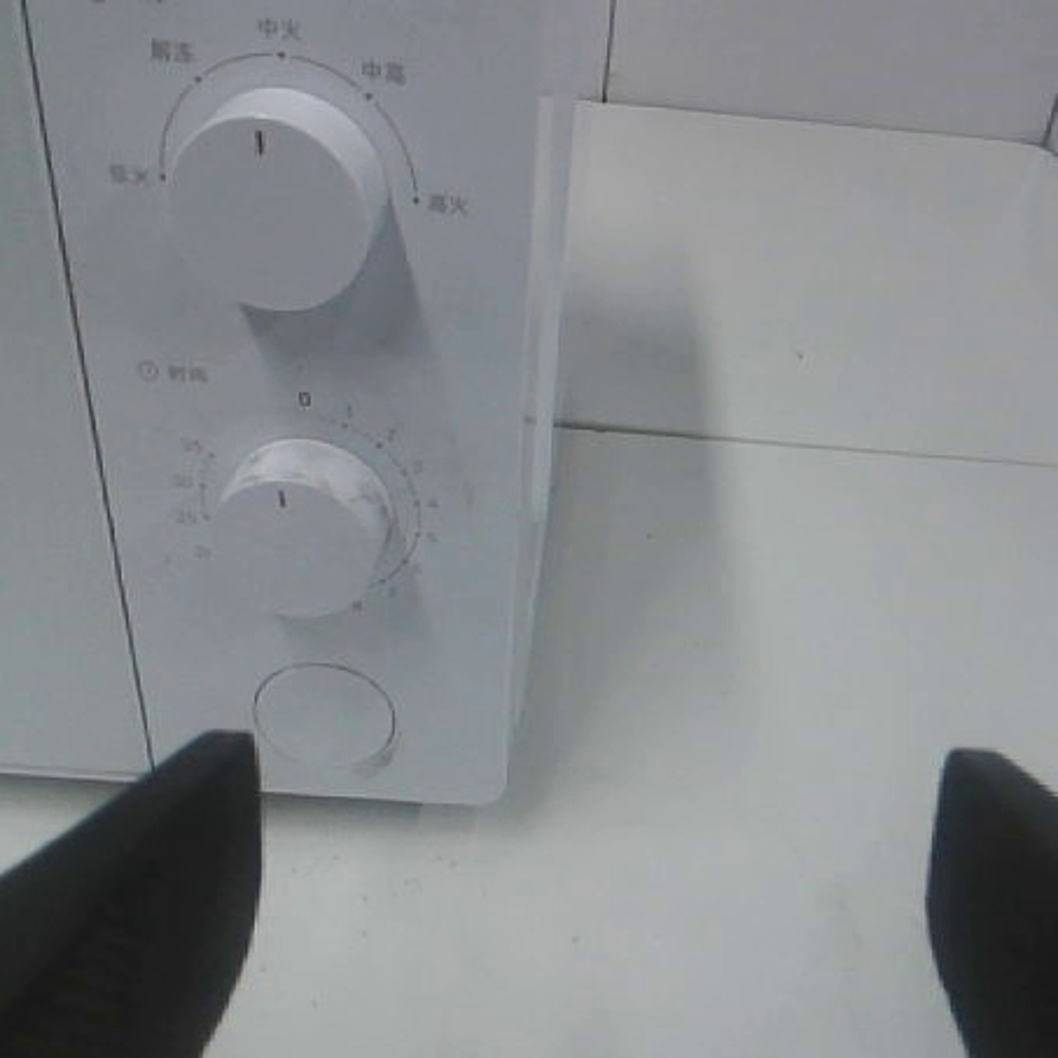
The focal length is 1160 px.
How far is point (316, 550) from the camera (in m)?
0.252
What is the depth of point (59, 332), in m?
0.243
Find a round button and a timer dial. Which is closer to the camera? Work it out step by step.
Round button: at (325, 720), depth ≈ 29.9 cm
Timer dial: at (295, 519), depth ≈ 24.8 cm
Depths: 24.8 < 29.9
Closer to the camera: timer dial
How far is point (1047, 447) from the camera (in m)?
0.555
